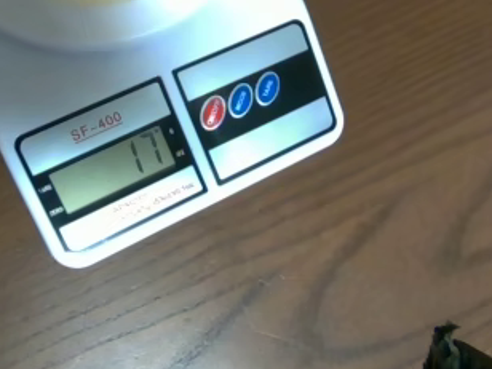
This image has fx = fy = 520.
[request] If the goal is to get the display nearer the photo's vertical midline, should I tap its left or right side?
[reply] left
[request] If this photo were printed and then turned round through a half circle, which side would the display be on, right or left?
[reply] right
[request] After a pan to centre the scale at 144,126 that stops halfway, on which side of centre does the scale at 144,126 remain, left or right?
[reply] left
